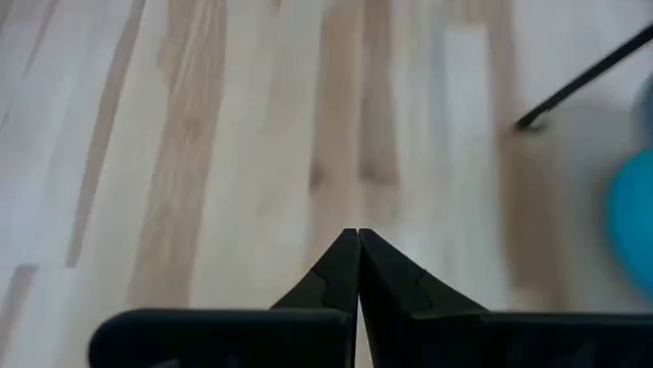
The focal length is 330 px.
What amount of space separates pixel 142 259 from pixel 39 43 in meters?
0.231

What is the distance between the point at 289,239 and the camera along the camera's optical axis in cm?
28.0

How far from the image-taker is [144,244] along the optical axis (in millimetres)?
270

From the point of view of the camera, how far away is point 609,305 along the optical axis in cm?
28.8

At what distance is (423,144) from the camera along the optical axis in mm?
314

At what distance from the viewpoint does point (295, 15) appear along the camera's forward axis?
343 mm

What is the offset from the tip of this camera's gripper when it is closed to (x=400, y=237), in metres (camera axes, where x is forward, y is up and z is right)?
(0.180, -0.026, 0.053)

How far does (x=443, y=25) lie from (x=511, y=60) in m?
0.081

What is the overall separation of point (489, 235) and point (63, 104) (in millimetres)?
399

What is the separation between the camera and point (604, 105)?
34.3 centimetres

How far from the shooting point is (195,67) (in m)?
0.317

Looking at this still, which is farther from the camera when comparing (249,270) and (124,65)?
(124,65)

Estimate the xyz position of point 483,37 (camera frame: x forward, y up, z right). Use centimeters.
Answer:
(35.4, 15.9, 16.8)

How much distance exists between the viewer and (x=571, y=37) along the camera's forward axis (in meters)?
0.363

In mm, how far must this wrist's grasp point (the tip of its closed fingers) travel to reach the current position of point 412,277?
39

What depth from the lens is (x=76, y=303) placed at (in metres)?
0.254

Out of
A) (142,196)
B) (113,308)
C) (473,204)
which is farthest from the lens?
(473,204)

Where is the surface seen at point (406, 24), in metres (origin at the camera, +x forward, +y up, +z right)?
(0.351, 0.171, 0.085)

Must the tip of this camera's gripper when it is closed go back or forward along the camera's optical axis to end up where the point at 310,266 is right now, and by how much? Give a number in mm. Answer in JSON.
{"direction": "forward", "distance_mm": 167}

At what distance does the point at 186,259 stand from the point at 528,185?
31.3 cm

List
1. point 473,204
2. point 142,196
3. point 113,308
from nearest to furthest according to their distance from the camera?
point 113,308
point 142,196
point 473,204

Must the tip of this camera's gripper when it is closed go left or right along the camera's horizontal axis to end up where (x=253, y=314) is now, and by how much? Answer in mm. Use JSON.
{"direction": "left", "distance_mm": 18}

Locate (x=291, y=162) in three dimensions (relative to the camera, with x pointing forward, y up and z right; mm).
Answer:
(299, 22, -32)

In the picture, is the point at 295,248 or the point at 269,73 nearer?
the point at 295,248

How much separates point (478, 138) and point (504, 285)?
0.448 ft

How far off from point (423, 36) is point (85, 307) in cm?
39.3
